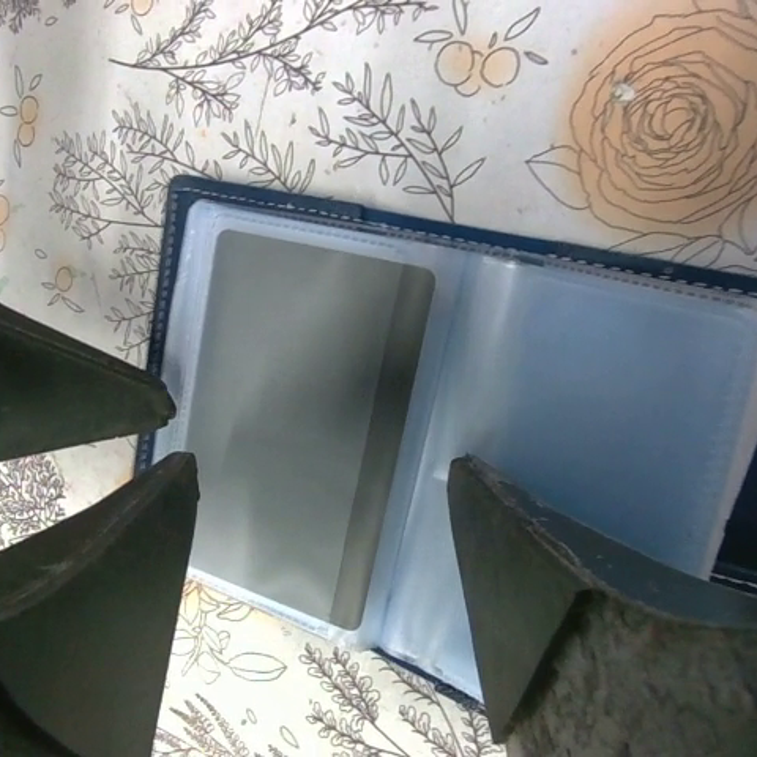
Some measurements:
1. How far do the fingertips need to slide left or right to match up with the card holder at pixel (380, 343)? Measure in mm. A rough figure will do.
Right by 13 mm
2. How far must I push the gripper forward so the fingertips line up with the card holder? Measure in mm. A rough figure will do.
20 mm
